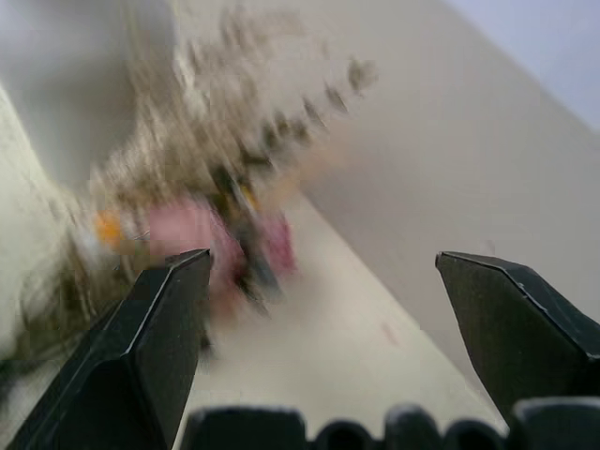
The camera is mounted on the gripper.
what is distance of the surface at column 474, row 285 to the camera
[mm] 87 mm
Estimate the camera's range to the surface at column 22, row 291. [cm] 18.7 cm
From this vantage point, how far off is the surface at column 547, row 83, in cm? 45.2 cm
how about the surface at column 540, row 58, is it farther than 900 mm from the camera no
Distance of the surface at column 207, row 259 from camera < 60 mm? no
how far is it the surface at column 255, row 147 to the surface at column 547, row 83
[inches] 17.3 in
